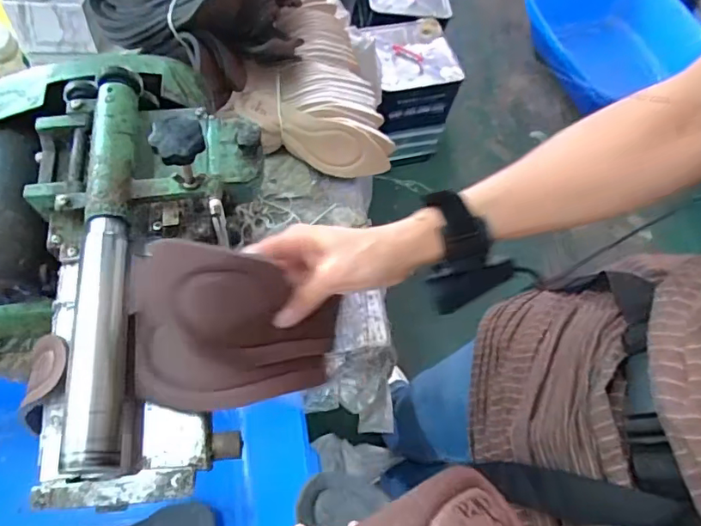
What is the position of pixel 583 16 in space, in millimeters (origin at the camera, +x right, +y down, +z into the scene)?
(718, -765, 1663)

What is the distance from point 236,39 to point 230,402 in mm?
494

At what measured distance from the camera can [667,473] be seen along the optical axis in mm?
337

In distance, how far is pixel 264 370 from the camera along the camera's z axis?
0.388 metres

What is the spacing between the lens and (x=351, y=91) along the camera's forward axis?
0.720 m

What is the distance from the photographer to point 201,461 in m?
0.372

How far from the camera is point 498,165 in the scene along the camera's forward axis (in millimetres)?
1528

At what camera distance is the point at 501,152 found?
1.570m

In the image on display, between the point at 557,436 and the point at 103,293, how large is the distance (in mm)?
348

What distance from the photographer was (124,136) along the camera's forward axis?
16.52 inches

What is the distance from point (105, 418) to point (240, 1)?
50.5 centimetres

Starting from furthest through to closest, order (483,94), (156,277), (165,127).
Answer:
1. (483,94)
2. (165,127)
3. (156,277)

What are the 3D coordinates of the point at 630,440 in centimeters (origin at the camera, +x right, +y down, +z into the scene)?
(17.6, 11.2, 35.7)

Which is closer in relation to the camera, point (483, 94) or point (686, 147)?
point (686, 147)

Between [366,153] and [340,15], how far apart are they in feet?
1.005

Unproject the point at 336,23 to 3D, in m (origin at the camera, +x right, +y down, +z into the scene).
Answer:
(-0.023, -0.379, 0.816)

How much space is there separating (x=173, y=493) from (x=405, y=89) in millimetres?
1118

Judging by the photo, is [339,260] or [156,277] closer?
[156,277]

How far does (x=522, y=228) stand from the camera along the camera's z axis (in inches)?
15.70

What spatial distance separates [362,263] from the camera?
0.383 m

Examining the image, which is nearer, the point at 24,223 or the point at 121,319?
the point at 121,319

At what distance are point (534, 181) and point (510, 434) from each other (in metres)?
0.229

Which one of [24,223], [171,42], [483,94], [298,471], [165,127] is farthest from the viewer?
[483,94]
